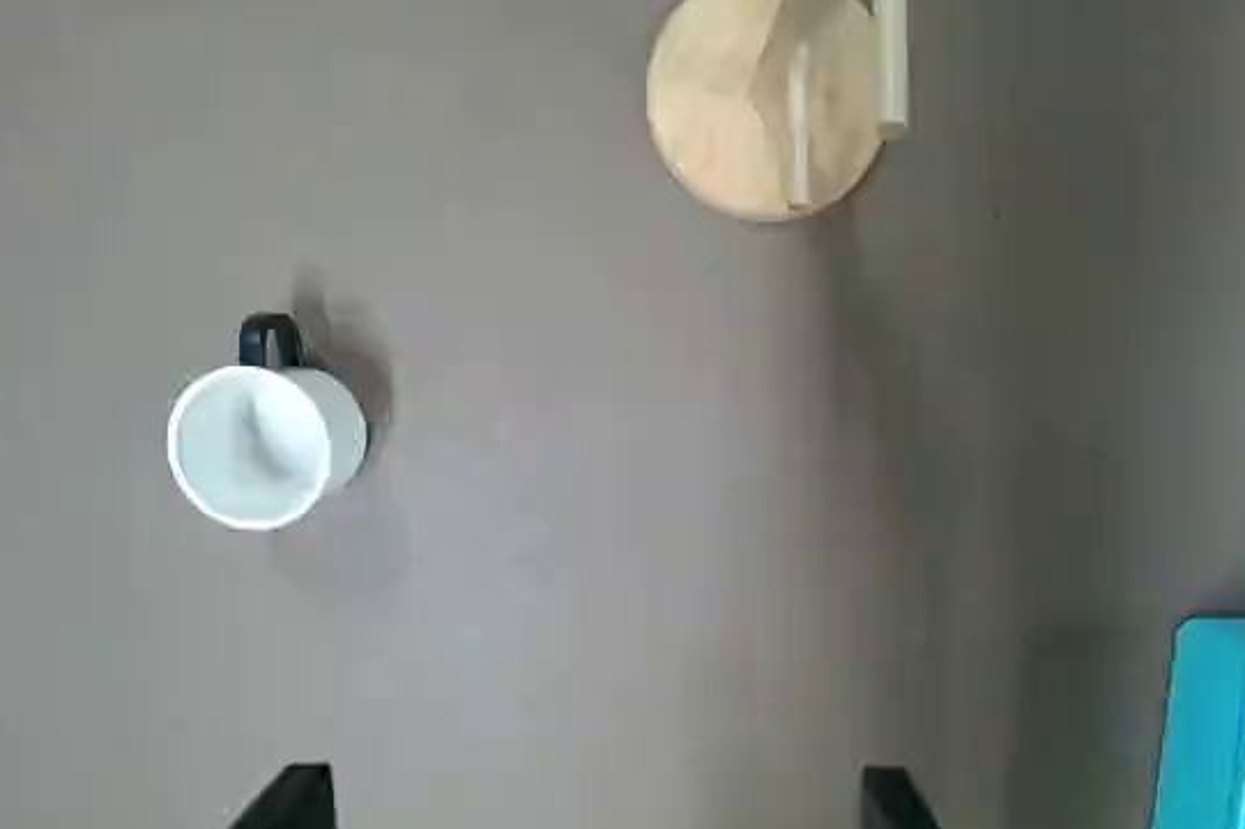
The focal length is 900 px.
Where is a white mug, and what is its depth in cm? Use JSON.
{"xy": [265, 436], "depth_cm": 60.3}
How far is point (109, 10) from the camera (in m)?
0.55
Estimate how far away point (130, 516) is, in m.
0.61
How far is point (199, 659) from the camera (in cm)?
63.1
